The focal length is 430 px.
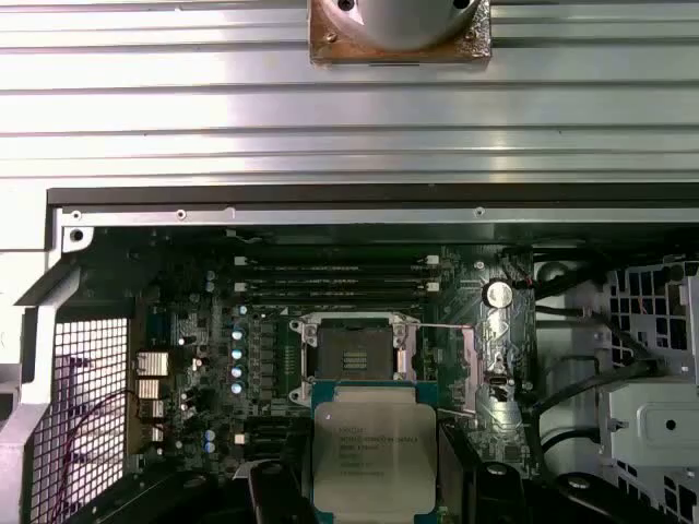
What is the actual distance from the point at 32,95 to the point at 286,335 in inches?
12.24

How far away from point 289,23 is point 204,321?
0.272 m

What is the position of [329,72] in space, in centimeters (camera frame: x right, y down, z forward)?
(-1.8, -17.2, 38.0)

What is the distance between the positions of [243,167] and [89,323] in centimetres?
17.6

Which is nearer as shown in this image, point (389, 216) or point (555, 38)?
point (389, 216)

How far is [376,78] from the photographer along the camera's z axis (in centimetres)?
37.9

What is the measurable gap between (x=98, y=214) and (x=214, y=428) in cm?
20.3

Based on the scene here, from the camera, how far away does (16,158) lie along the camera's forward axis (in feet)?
1.224

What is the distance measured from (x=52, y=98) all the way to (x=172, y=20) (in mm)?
126

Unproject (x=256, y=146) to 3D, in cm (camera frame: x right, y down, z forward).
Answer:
(-8.2, -10.5, 37.5)

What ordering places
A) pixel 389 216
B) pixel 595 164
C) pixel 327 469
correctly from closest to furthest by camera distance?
pixel 327 469 < pixel 389 216 < pixel 595 164

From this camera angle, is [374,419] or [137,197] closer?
[374,419]

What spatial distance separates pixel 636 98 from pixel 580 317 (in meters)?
0.199

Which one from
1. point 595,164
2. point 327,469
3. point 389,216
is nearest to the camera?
point 327,469

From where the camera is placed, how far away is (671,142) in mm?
365

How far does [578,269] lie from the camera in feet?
1.168

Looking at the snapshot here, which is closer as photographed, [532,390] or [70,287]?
[70,287]

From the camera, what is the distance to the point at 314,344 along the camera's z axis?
0.340 metres

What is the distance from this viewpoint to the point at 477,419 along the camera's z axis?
1.101 feet

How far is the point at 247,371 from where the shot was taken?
1.110ft

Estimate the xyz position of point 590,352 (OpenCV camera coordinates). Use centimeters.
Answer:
(19.7, 6.9, 35.1)

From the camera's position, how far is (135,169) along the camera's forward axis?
1.223 ft

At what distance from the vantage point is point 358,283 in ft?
1.126
